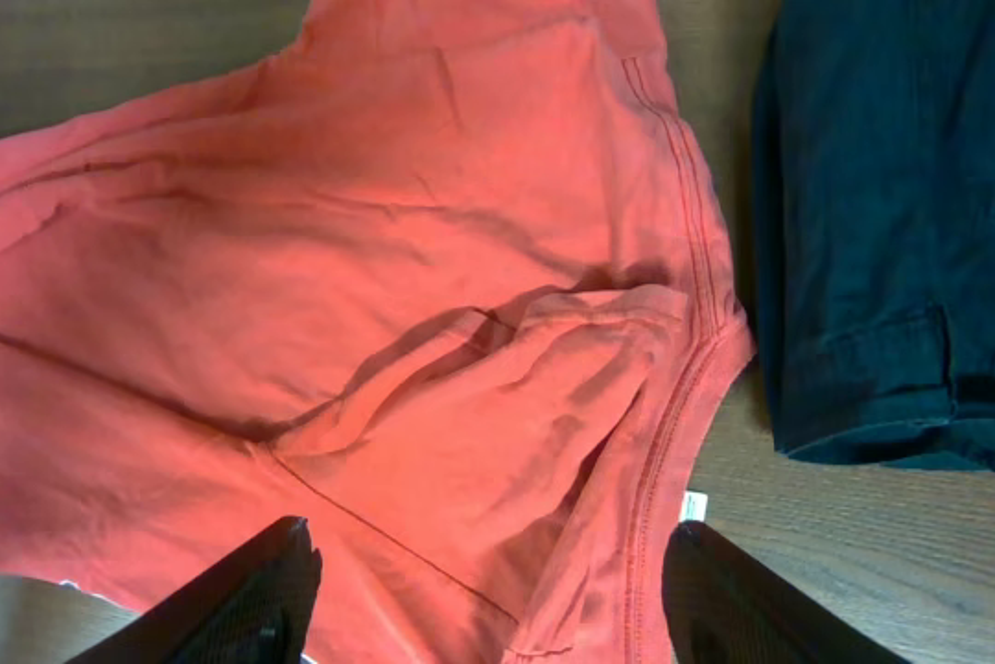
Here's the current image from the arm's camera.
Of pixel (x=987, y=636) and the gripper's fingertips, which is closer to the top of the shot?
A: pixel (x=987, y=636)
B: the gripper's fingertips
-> B
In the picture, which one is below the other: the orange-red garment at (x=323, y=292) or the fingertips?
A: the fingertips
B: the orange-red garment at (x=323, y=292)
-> A
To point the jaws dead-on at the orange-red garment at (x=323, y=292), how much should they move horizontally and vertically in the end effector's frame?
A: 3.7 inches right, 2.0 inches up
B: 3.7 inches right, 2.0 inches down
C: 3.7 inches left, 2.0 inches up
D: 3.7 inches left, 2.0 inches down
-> D
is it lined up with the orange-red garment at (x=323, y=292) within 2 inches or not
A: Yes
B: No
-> B
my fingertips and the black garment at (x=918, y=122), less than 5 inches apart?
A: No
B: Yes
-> A
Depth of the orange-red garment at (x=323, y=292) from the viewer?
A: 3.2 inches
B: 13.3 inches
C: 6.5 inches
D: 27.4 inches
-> B
